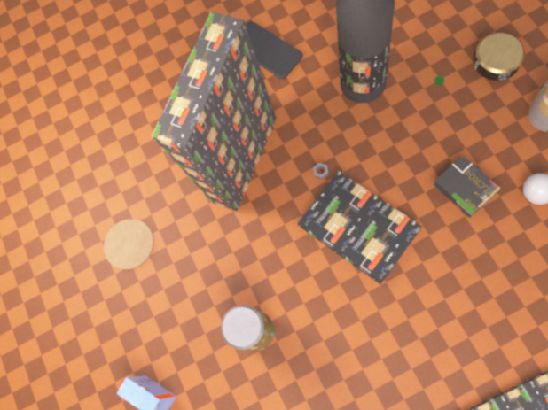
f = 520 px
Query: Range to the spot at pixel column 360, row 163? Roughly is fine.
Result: 95 centimeters
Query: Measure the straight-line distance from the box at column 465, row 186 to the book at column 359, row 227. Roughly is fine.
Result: 20 centimeters
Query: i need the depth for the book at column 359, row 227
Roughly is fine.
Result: 90 centimeters
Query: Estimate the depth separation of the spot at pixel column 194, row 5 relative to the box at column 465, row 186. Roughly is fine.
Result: 22 centimeters
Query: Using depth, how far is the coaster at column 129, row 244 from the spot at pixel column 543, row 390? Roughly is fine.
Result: 74 centimeters
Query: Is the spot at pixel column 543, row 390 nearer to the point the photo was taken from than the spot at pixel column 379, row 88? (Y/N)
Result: Y
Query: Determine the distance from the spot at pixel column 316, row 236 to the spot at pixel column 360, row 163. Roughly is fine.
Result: 16 centimeters
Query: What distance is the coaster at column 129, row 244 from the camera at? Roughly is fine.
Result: 97 centimeters
